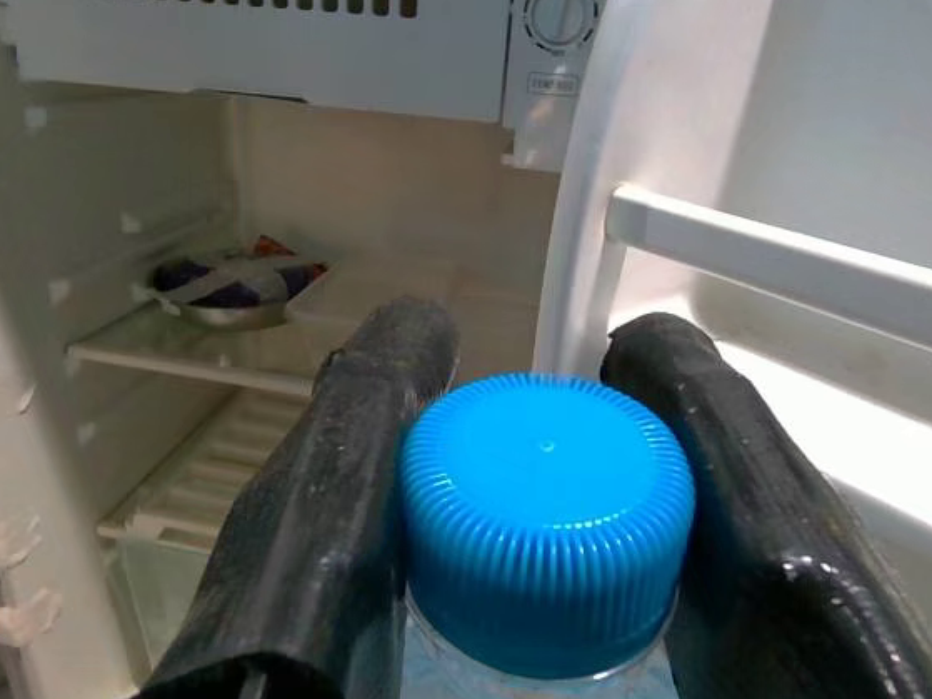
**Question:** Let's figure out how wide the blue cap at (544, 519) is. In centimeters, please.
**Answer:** around 2.7 centimeters

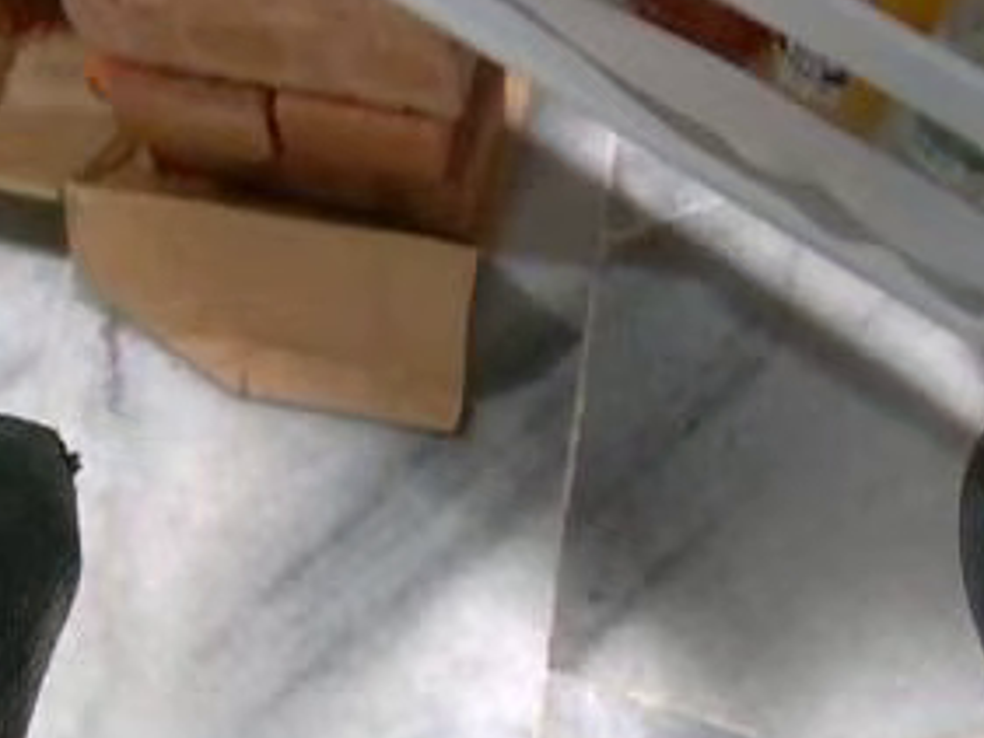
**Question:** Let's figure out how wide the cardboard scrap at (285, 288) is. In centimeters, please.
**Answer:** around 11.3 centimeters

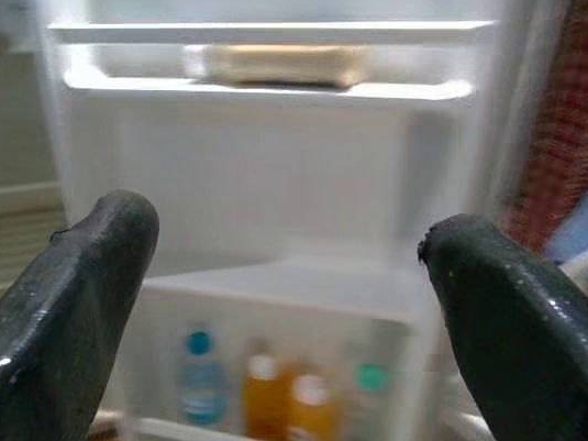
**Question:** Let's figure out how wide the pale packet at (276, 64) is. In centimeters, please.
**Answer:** around 3.1 centimeters

